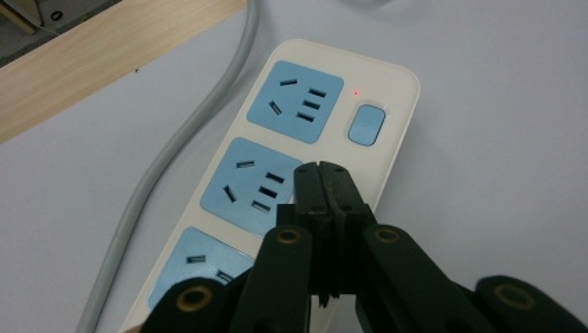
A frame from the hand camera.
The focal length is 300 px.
Ranking the spot at column 240, row 82 and the small red light at column 357, row 93 by distance from the camera, which comes out farther? Reply in plain English.
The spot at column 240, row 82 is further away.
how far away is the spot at column 441, row 257 from the camera in this shot
Reply in plain English.
Roughly 13.1 centimetres from the viewpoint.
From where the camera sits, does the spot at column 88, row 251 lie nearer than the spot at column 212, row 206?
no
Distance from the small red light at column 357, row 93 to the spot at column 441, row 257? Reply in plain English.
approx 8.1 centimetres
